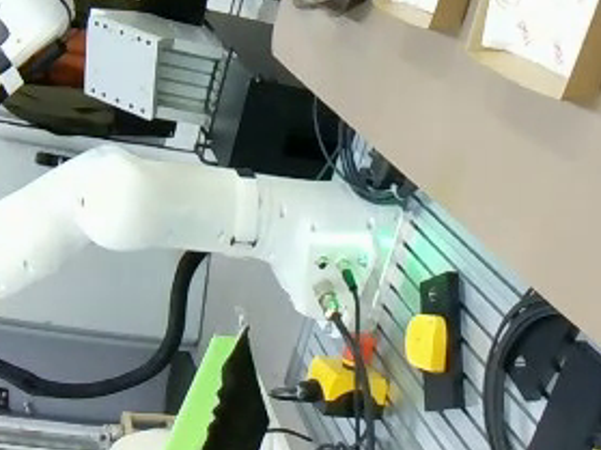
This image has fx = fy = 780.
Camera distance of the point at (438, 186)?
around 62.8 centimetres
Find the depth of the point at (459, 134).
around 60.2 centimetres
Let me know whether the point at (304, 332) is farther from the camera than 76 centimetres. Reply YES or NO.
YES
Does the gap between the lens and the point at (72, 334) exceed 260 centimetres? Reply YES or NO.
YES
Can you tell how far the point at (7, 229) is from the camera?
around 88.3 centimetres
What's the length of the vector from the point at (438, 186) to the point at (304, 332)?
around 51.4 centimetres
